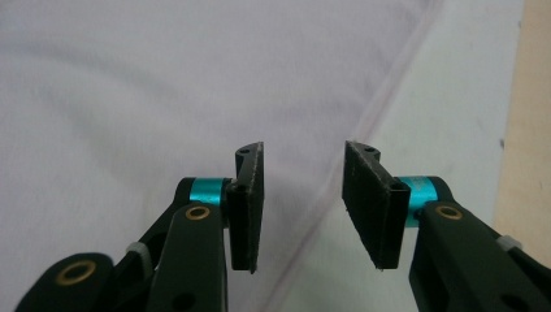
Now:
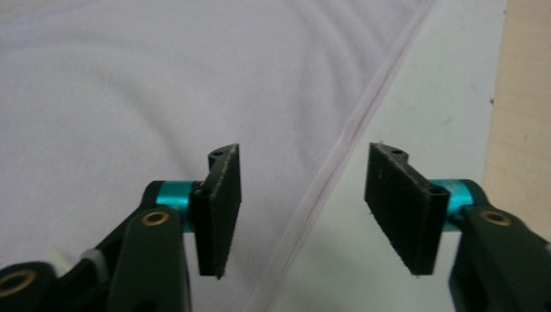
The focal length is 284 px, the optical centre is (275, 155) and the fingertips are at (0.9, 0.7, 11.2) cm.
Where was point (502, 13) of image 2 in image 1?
[516, 25]
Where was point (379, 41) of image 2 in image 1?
[378, 57]
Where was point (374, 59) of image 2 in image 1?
[371, 81]
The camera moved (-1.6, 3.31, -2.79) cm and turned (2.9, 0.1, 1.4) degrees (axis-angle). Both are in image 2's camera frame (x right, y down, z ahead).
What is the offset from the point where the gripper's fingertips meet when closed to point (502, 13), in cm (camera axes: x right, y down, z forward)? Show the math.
In image 1: (516, 25)
Lens distortion: small
Without the rotation = (516, 25) rotated by (-2.9, -0.1, -1.4) degrees = (507, 37)
Parallax in y = 37 − 13 = 24 px
Pixels from centre = 37 − 155 = -118 px
Depth = (focal length × move down − pixels from centre × move ahead) ÷ parallax = (284 × 3.31 − (-118) × (-2.79)) ÷ 24 = (940.04 − 329.22) ÷ 24 = 610.82 ÷ 24 = 25.5 cm
Right of the camera ≈ 20.6 cm
Down from the camera ≈ -12.9 cm
From the fingertips = (right, down, depth) − fingertips = (20.6, -12.9, 25.5) − (0.9, 0.7, 11.2) = (19.7, -13.6, 14.3) cm
Would closing now pinch that exact spot? no
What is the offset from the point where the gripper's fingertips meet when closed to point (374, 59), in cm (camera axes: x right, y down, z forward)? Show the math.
In image 1: (371, 81)
Lens distortion: small
Without the rotation = (371, 81) rotated by (-2.9, -0.1, -1.4) degrees = (368, 94)
Parallax in y = 94 − 59 = 35 px
Pixels from centre = 94 − 155 = -61 px
Depth = (focal length × move down − pixels from centre × move ahead) ÷ parallax = (284 × 3.31 − (-61) × (-2.79)) ÷ 35 = (940.04 − 170.19) ÷ 35 = 769.85 ÷ 35 = 22.0 cm
Right of the camera = (x − centre x) × depth ÷ focal length = (374 − 275) × 22.0 ÷ 284 = 7.7 cm
Down from the camera = (y − centre y) × depth ÷ focal length = (59 − 155) × 22.0 ÷ 284 = -7.4 cm
From the fingertips = (right, down, depth) − fingertips = (7.7, -7.4, 22.0) − (0.9, 0.7, 11.2) = (6.8, -8.1, 10.8) cm
Would closing now pinch that exact spot? no
